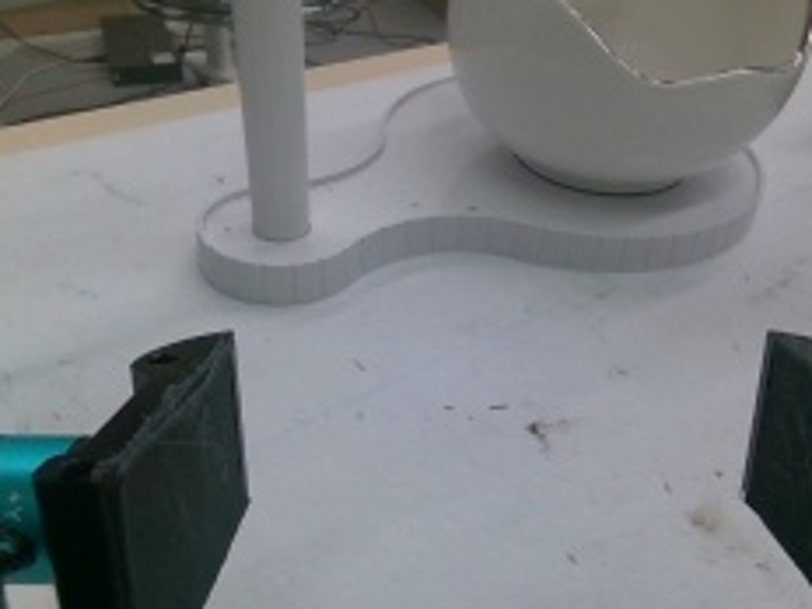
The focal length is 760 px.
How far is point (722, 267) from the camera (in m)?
0.29
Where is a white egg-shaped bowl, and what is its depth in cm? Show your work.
Position in the image: (575, 78)
Endpoints: (456, 73), (799, 73)
Size in the image = 799 − 456 = 343 px
True size ≈ 11.9 cm
Depth = focal length × true size ÷ size in the image = 760 × 11.9 ÷ 343 = 26.4 cm
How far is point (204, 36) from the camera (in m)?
1.94
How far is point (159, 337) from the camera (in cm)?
23.9
